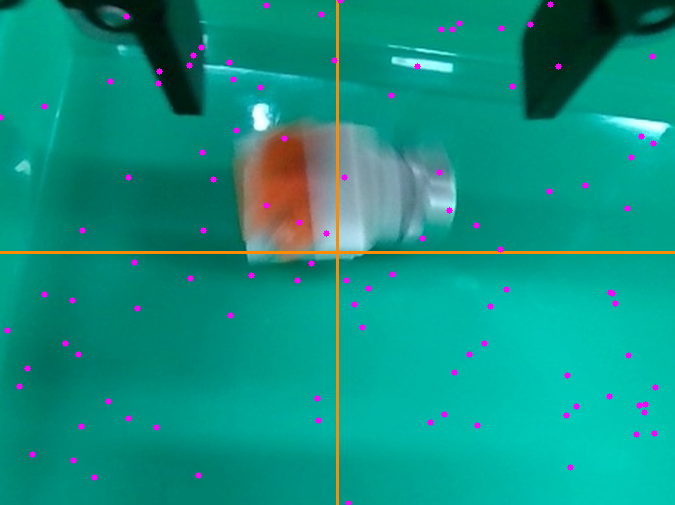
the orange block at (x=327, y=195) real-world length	8 cm.
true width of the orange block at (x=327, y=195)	4 cm.
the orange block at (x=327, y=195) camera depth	20 cm.
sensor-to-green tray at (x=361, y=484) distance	18 cm.
